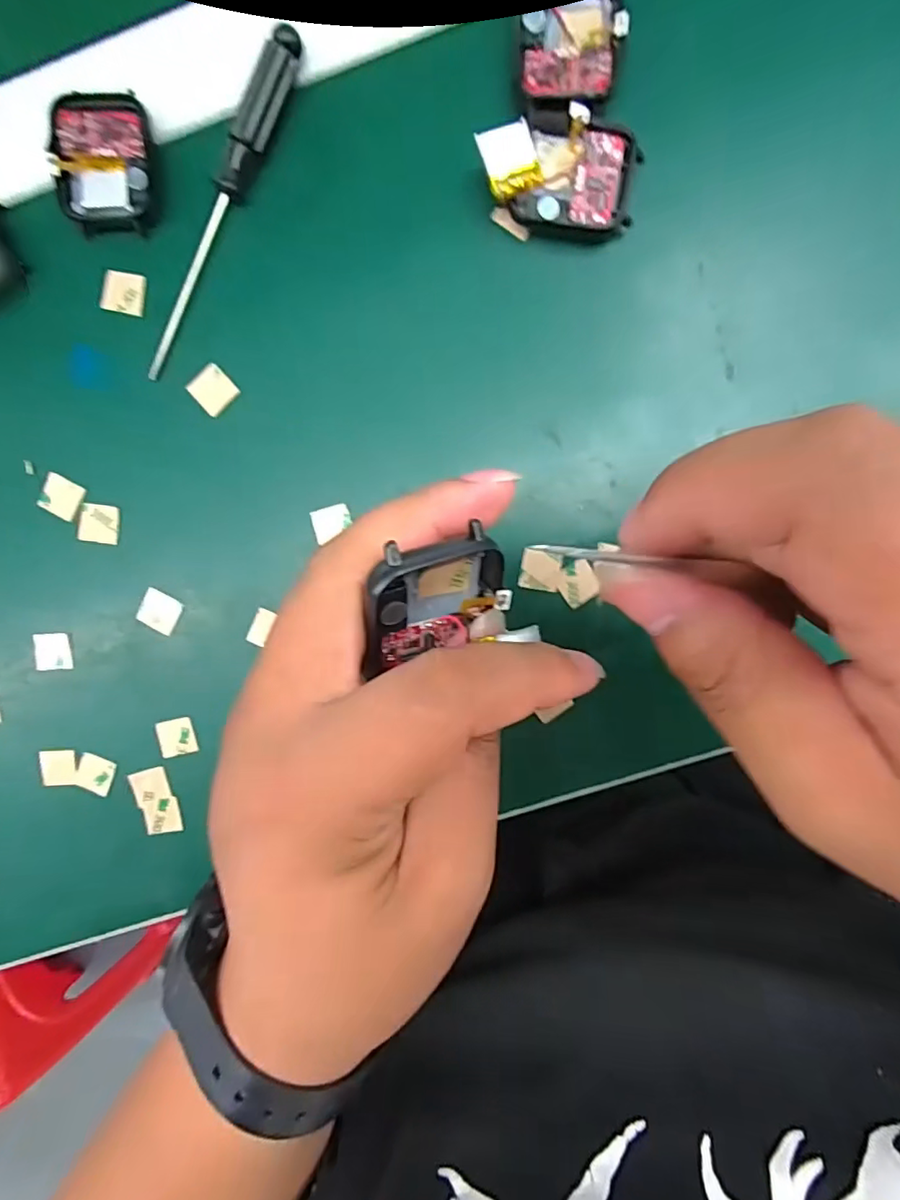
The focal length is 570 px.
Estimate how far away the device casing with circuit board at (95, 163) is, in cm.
21.8
